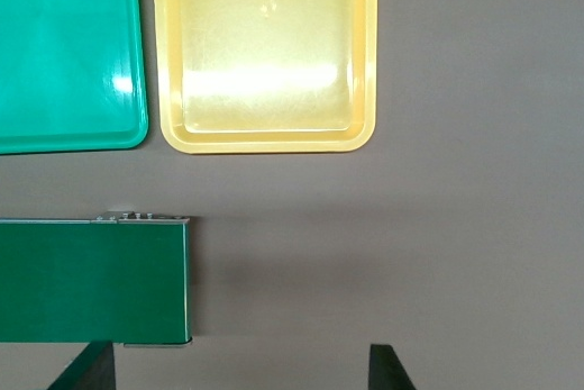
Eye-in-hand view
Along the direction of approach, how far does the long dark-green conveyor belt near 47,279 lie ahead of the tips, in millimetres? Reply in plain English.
Along the tool axis, the long dark-green conveyor belt near 47,279 sits beyond the tool tip by 347mm.
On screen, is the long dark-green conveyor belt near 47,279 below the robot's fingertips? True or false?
False.
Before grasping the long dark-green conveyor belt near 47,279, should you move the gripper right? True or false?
False
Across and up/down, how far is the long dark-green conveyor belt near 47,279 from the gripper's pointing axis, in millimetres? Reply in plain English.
To line the gripper up with the long dark-green conveyor belt near 47,279 in its own frame, it should move 257mm to the left and 80mm down.
